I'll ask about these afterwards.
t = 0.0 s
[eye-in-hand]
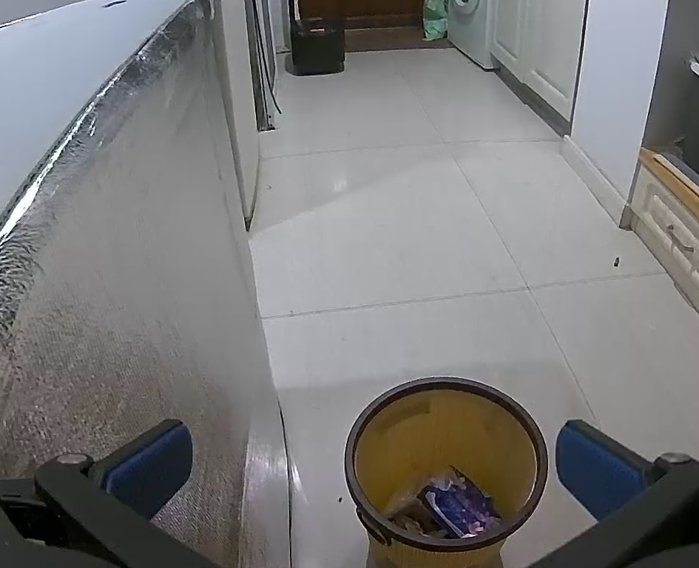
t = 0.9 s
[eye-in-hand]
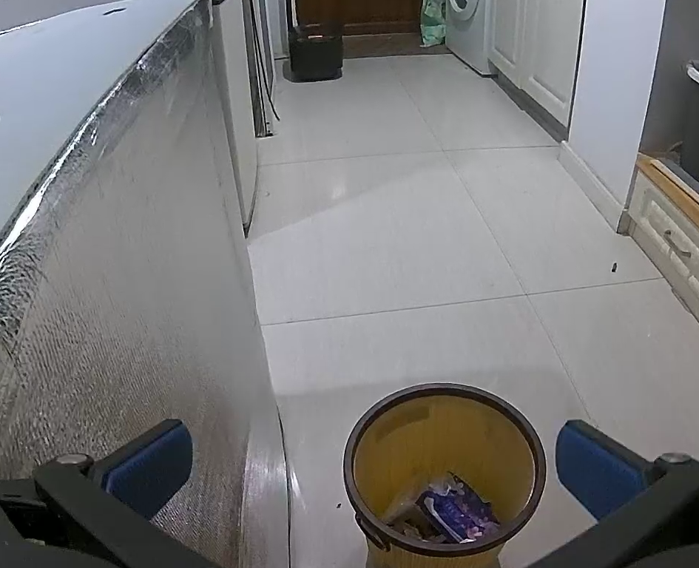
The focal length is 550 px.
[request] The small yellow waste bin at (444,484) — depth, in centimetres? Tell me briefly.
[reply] Around 72 cm.
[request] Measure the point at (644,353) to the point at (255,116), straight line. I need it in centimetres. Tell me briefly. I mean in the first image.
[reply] Around 142 cm, point to point.
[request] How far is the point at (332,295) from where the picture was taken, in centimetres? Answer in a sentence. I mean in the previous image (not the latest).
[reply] It's roughly 126 cm from the lens.
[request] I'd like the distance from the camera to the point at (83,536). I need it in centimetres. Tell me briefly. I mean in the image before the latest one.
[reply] Depth: 7 cm.
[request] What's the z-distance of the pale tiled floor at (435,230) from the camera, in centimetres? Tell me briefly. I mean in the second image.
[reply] 148 cm from the camera.
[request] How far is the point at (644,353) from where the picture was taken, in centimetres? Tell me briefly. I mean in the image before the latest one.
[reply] Approximately 106 cm.
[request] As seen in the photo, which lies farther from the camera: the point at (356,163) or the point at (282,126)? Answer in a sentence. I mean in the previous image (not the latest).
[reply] I'd go with the point at (282,126).
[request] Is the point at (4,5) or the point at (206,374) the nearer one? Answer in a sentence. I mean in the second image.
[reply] That's the point at (206,374).
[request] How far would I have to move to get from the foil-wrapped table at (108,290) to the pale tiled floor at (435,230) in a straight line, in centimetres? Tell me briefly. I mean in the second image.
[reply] Close to 130 cm.
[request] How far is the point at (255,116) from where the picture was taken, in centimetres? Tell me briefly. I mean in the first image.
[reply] 182 cm.
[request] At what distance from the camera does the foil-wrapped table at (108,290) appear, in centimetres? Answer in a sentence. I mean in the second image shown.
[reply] The foil-wrapped table at (108,290) sits about 23 cm away.
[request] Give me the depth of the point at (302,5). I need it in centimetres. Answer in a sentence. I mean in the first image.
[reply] Its depth is about 286 cm.
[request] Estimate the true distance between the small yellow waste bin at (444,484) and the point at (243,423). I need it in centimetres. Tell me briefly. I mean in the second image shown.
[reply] Roughly 32 cm in a straight line.
